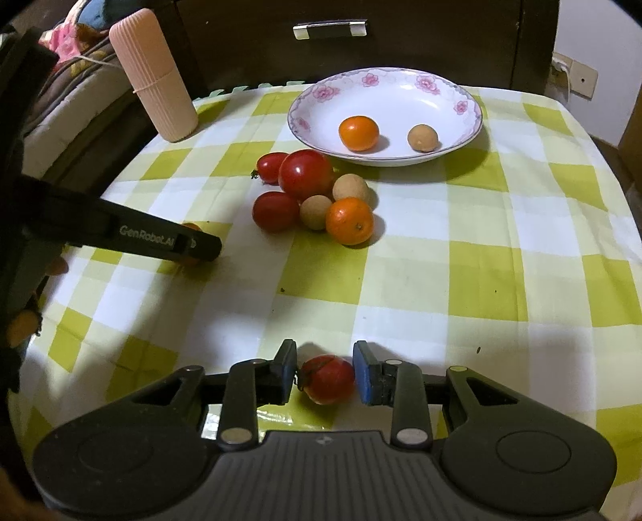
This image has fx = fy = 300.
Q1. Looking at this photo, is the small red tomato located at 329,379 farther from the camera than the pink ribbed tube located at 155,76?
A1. no

